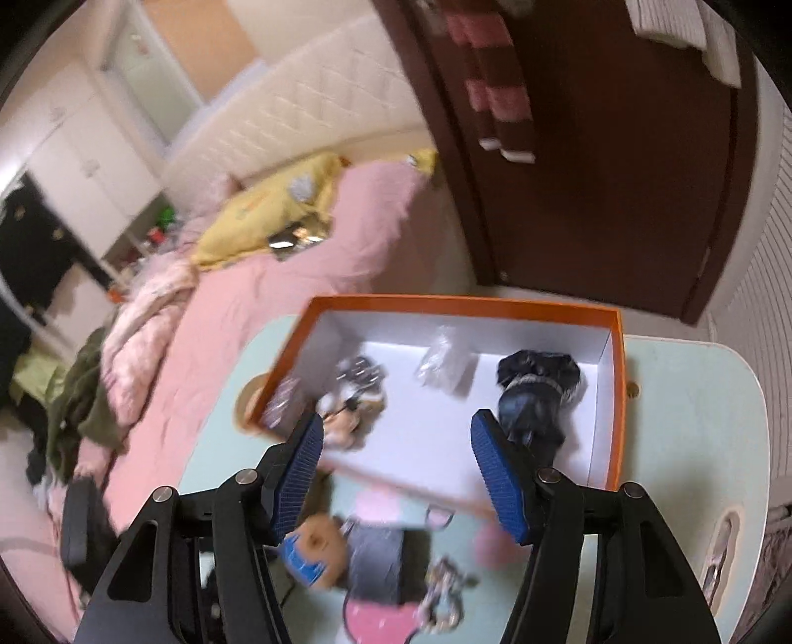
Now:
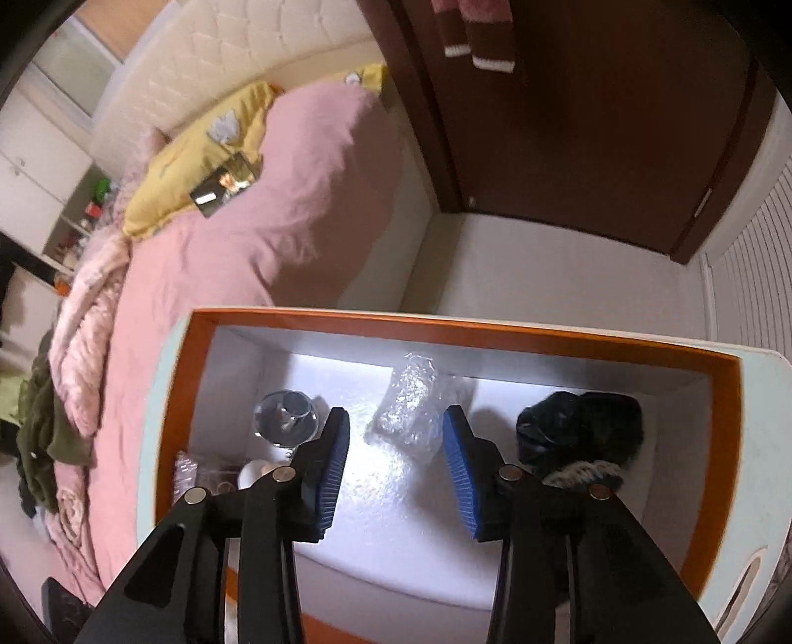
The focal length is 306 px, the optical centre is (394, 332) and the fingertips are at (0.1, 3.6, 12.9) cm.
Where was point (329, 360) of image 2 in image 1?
[388, 344]
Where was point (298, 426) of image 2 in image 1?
[362, 377]
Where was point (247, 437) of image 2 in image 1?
[326, 383]
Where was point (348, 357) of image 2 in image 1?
[403, 340]
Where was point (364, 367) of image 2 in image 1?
[411, 347]
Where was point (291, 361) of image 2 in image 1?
[362, 345]
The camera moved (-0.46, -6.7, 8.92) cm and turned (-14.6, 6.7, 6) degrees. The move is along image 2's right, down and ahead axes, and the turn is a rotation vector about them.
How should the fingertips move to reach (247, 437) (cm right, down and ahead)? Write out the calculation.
Match in image 1: (326, 383)
Lens distortion: too large to triangulate
Estimated depth: about 18.8 cm
Right of the camera: about -10.3 cm
Down from the camera: about 7.4 cm
From the fingertips = (right, down, depth) - fingertips = (-10.3, 7.4, 18.8) - (0.1, 3.6, 12.9) = (-10.4, 3.8, 5.9) cm
If I closed now, would that point be between the fingertips? no
